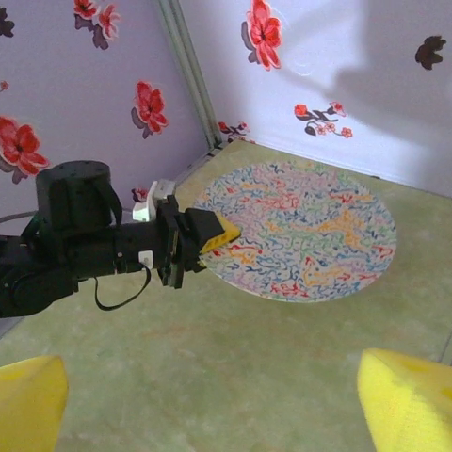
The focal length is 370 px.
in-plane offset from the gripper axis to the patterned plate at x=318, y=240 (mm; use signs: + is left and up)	(-132, -124)
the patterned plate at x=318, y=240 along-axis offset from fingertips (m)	0.317
